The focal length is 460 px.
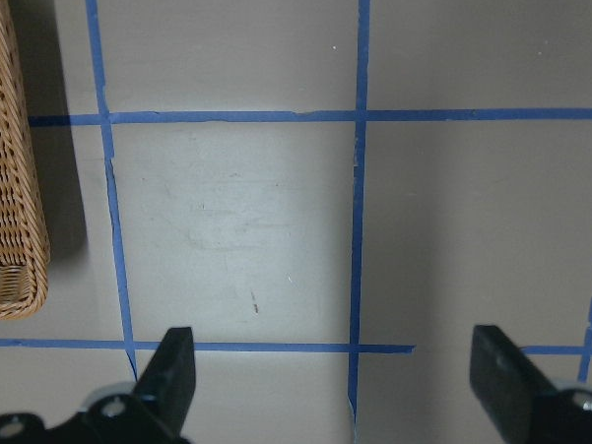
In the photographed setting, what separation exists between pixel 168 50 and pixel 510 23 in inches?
11.81

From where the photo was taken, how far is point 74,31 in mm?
415

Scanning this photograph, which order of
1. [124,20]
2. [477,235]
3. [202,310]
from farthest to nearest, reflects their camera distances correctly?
[202,310], [477,235], [124,20]

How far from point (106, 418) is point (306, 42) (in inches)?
14.74

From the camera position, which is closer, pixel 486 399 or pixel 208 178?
pixel 486 399

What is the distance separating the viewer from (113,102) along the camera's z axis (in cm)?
42.9

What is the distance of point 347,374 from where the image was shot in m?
0.49

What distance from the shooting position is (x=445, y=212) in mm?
441

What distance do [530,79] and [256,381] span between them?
401mm

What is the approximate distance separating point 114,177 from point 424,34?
31.5 cm

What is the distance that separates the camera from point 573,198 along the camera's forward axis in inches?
16.98

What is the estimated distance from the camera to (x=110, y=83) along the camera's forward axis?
1.394ft

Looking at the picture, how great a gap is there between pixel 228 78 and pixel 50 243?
247 mm

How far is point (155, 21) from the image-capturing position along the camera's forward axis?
0.41m

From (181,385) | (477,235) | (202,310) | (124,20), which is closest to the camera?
(181,385)

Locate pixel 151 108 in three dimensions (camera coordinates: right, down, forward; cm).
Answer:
(-13.4, -10.5, 42.9)

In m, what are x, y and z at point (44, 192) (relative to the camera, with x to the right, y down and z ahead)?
(-0.247, -0.029, 0.454)

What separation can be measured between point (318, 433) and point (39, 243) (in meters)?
0.35

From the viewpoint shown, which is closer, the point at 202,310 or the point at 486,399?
the point at 486,399

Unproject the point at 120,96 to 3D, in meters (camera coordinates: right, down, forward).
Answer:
(-0.162, -0.116, 0.428)

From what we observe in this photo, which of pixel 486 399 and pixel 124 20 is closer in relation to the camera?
pixel 486 399

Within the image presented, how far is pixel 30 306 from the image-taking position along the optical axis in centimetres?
41.3

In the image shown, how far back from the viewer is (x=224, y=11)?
0.40 metres
